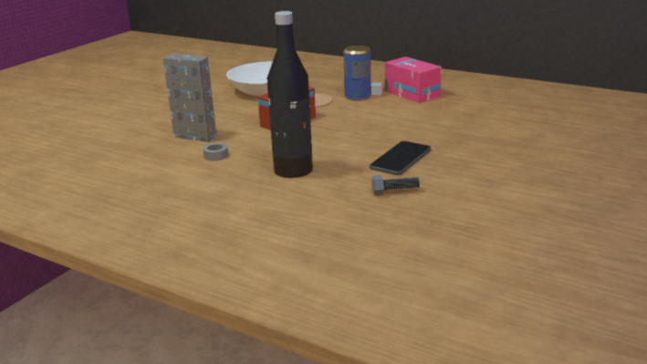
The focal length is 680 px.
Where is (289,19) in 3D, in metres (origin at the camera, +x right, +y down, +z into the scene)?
(-0.059, -0.282, 1.179)

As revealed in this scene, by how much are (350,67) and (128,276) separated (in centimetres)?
82.5

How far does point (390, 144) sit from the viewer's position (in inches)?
55.47

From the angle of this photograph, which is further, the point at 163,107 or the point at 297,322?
the point at 163,107

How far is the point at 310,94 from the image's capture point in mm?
1533

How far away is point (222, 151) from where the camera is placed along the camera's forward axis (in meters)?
1.366

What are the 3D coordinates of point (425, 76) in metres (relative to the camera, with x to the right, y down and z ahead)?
(0.242, -0.250, 1.611)

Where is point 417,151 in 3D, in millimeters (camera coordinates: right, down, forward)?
(186, -60, 1349)

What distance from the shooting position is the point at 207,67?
1413 millimetres

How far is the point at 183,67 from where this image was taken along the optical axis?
140.1 cm

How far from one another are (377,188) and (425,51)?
0.805 meters

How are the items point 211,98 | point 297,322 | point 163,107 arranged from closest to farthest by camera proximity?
point 297,322 < point 211,98 < point 163,107

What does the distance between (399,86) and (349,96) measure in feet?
0.413

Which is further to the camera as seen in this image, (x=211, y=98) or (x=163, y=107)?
(x=163, y=107)

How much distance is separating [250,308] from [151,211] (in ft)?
1.159

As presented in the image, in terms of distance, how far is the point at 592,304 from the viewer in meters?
0.900

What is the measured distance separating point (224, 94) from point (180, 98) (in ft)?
1.034

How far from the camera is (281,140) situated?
1.253m

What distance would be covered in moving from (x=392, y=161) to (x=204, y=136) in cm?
41.6

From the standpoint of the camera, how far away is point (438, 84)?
1.647 meters

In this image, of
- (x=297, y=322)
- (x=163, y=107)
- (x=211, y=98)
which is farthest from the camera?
(x=163, y=107)

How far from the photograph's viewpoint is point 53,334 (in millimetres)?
2093
